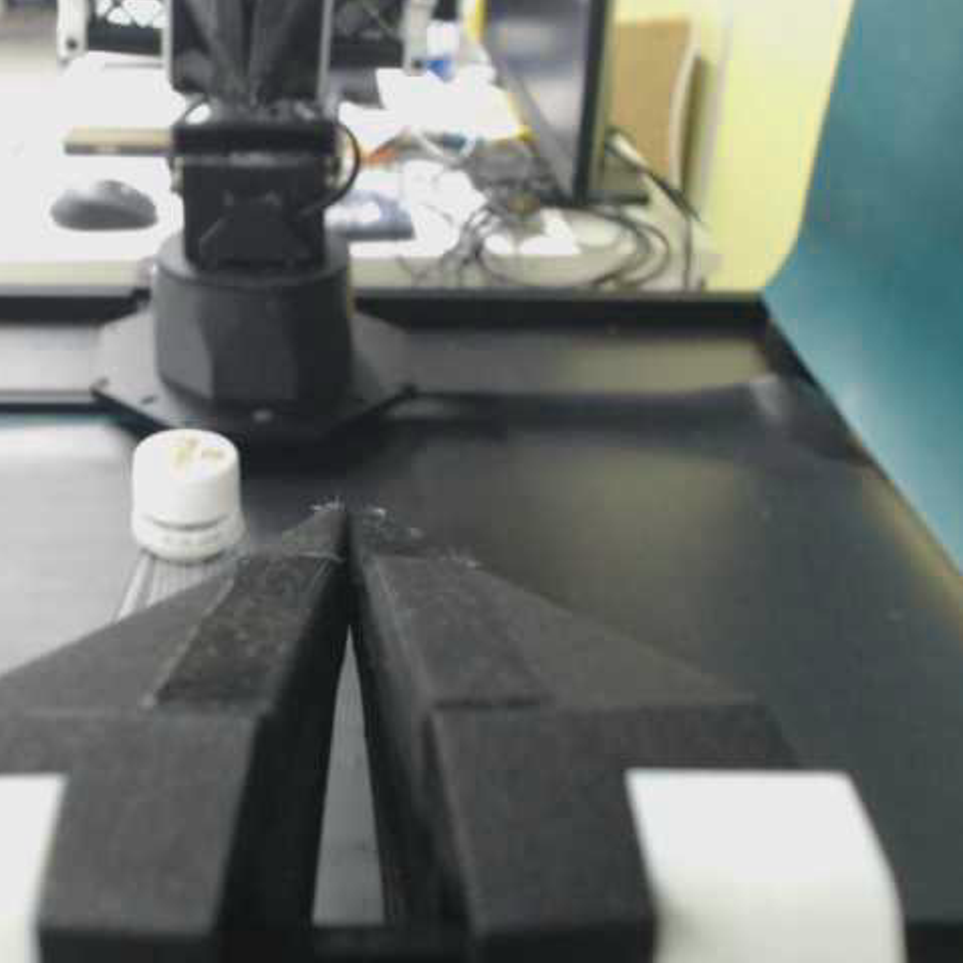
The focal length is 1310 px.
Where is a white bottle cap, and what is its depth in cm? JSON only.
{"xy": [188, 514], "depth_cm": 32.2}
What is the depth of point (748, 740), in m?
0.082
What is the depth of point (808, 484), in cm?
67.2
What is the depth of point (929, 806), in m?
0.473
